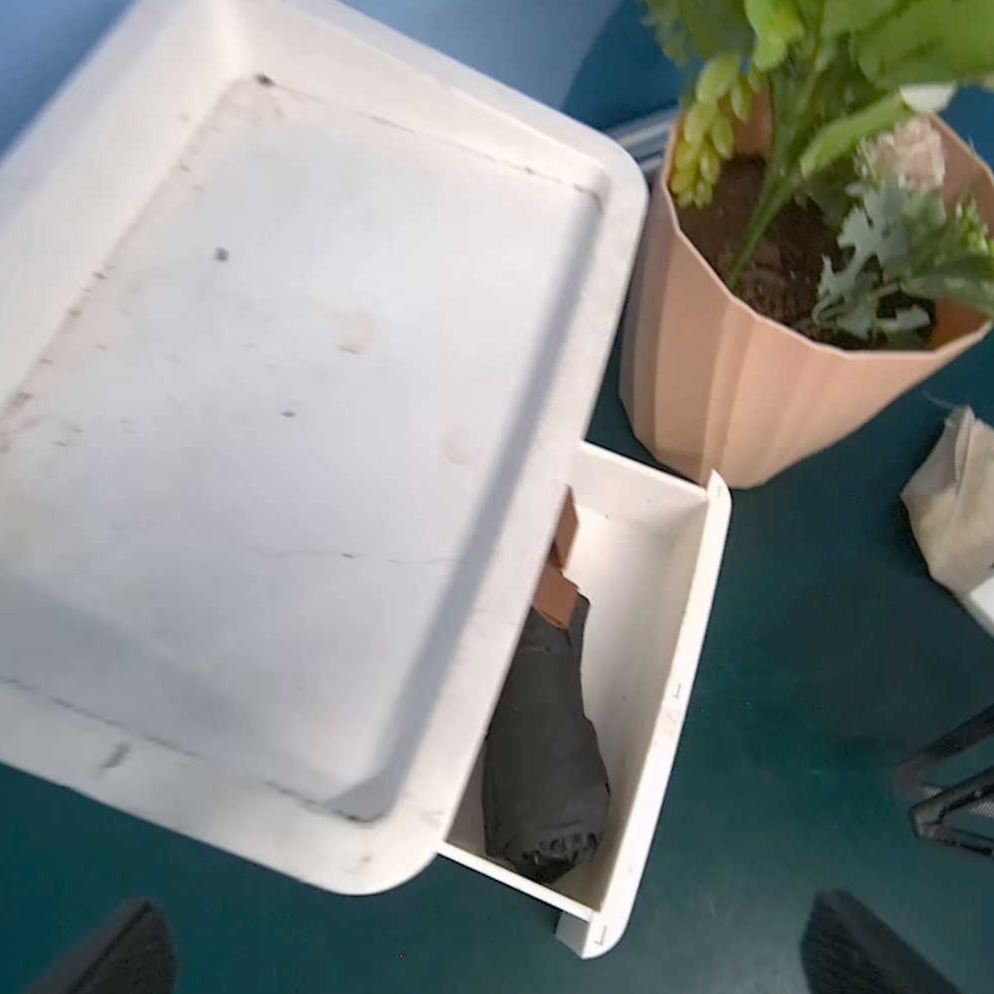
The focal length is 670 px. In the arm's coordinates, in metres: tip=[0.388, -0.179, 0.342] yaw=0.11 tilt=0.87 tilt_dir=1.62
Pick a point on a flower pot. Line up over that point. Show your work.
Flower pot: at (737, 398)
Going straight down, the gripper lands at: (452, 831)
Offset right in the picture: about 0.160 m
Offset up in the picture: about 0.215 m
Picture right, in the arm's axes = (cos(yaw), sin(yaw)) = (cos(0.11), sin(0.11)) = (0.994, 0.110)
Picture up, in the arm's axes = (-sin(yaw), cos(yaw)) = (-0.110, 0.994)
Move = offset right * picture right + offset up * picture up = 0.160 * (0.994, 0.110) + 0.215 * (-0.110, 0.994) = (0.135, 0.231) m
New position = tip + move = (0.388, -0.179) + (0.135, 0.231) = (0.523, 0.052) m
Distance to move = sqrt(0.135^2 + 0.231^2) = 0.268 m
Lined up before moving (within 0.02 m)? 0.268 >= 0.02, so no
